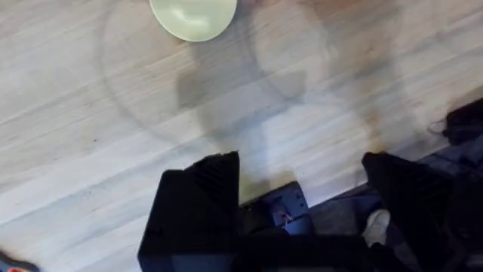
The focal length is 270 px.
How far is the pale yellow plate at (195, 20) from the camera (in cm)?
36.0
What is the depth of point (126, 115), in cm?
41.2
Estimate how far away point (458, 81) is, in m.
0.479
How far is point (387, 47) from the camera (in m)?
0.437
